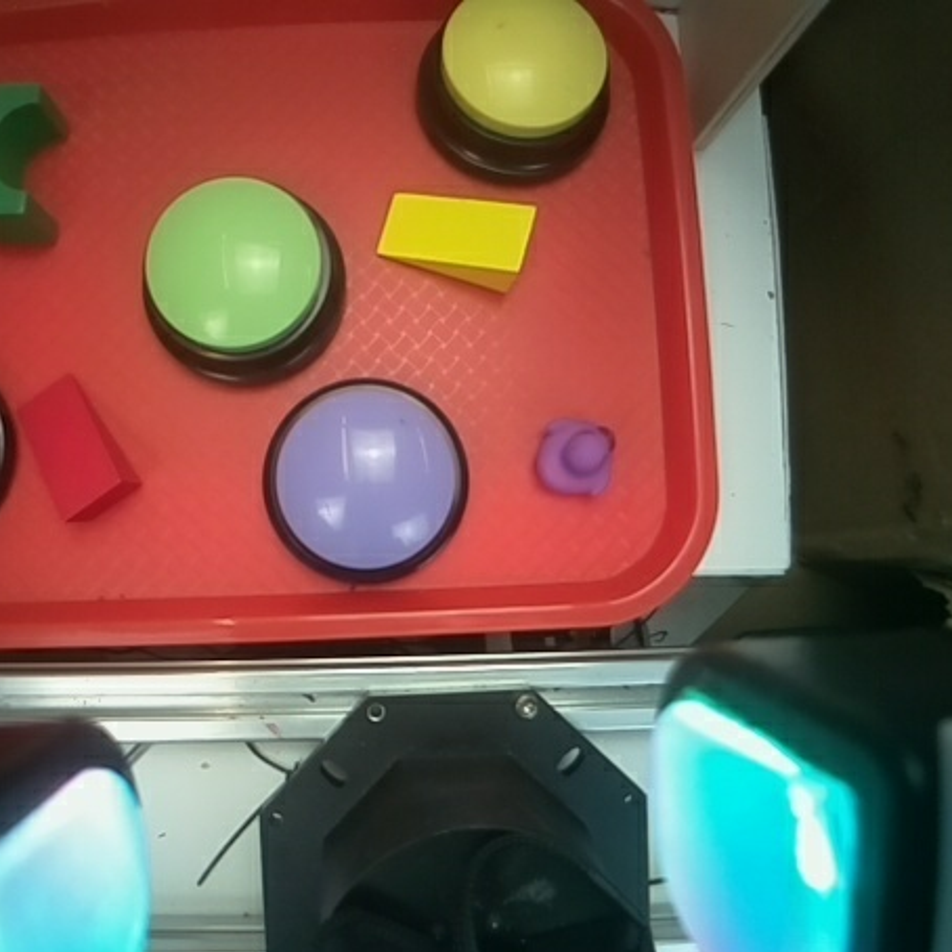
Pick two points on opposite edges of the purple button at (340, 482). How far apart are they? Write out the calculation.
Actual size ≈ 7.6 cm
Edges: (267, 482), (464, 482)
Apparent size = 464 − 267 = 197 px
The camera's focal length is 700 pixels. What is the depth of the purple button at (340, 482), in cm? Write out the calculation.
Depth = focal length × actual size / apparent size = 700 × 7.6 / 197 = 27.0 cm
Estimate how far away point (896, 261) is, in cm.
26.9
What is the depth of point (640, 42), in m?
0.292
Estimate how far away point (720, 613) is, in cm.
30.4
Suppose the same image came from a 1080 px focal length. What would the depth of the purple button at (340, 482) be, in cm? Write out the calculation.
Depth = focal length × actual size / apparent size = 1080 × 7.6 / 197 = 41.7 cm
